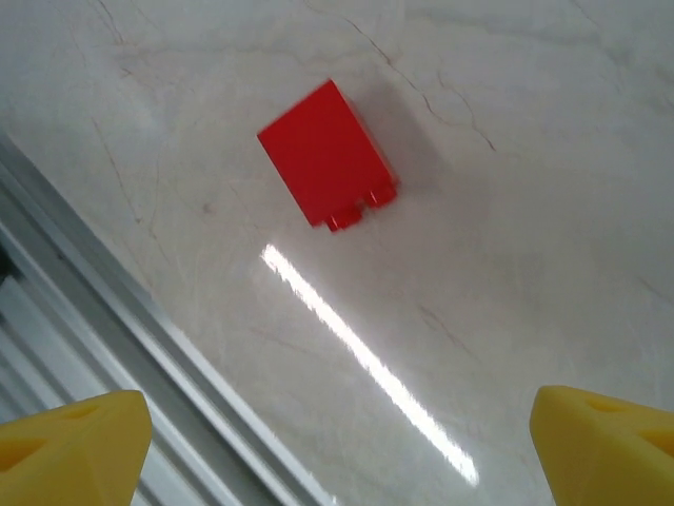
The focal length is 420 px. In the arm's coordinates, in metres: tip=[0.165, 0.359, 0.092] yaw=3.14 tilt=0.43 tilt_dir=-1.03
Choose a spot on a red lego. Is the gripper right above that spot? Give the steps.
Red lego: pixel (328, 155)
Where the gripper would land: (383, 321)
Gap right in the image ≈ -0.014 m
Gap up in the image ≈ 0.063 m
Image right, in the arm's axes = (cos(yaw), sin(yaw)) = (cos(3.14), sin(3.14)) = (-1.000, 0.002)
Image up, in the arm's axes = (-sin(yaw), cos(yaw)) = (-0.002, -1.000)
Move = gap right × image right + gap up × image up = -0.014 × (-1.000, 0.002) + 0.063 × (-0.002, -1.000) = (0.014, -0.063) m
Target = tip + move = (0.165, 0.359) + (0.014, -0.063) = (0.179, 0.296) m
Length of the move = √(0.014² + (-0.063)²) = 0.065 m
Lined up (within 0.02 m)? 0.065 ≥ 0.02, so no
